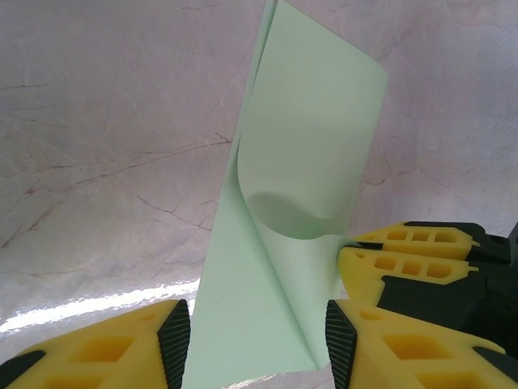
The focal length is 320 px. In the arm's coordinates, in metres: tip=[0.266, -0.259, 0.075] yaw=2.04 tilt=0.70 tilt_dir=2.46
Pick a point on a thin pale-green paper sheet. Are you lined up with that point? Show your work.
Thin pale-green paper sheet: pixel (312, 104)
Spot straight below the gripper: (175, 258)
Error right in the picture ≈ 0.078 m
Error up in the picture ≈ 0.067 m
Picture right, in the arm's axes = (cos(yaw), sin(yaw)) = (cos(2.04), sin(2.04)) = (-0.452, 0.892)
Picture up, in the arm's axes = (-sin(yaw), cos(yaw)) = (-0.892, -0.452)
Move = error right × picture right + error up × picture up = 0.078 × (-0.452, 0.892) + 0.067 × (-0.892, -0.452) = (-0.095, 0.039) m
New position = tip + move = (0.266, -0.259) + (-0.095, 0.039) = (0.171, -0.220) m
Length of the move = √((-0.095)² + 0.039²) = 0.103 m
Lined up (within 0.02 m)? 0.103 ≥ 0.02, so no
